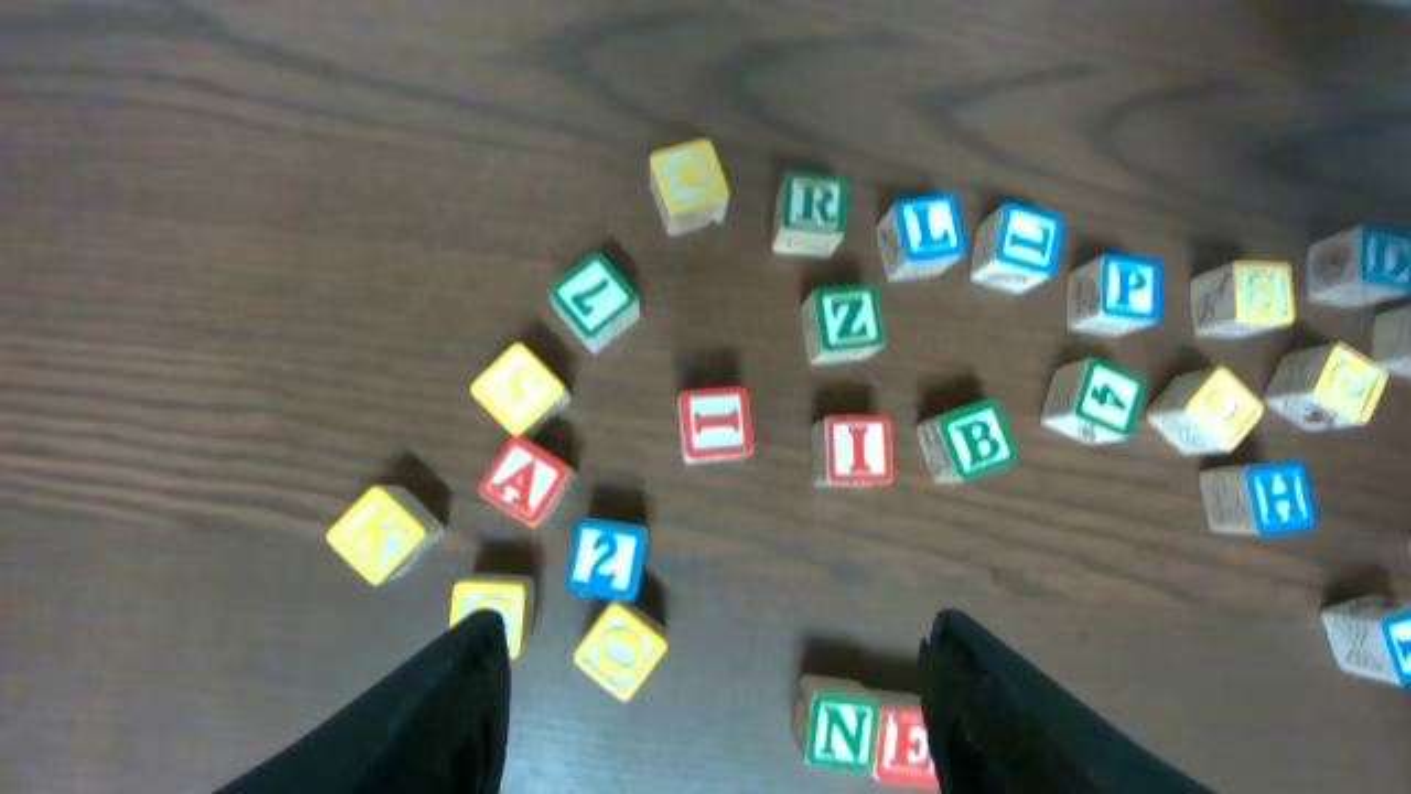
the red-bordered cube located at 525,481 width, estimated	3.1 centimetres
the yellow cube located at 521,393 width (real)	3.4 centimetres
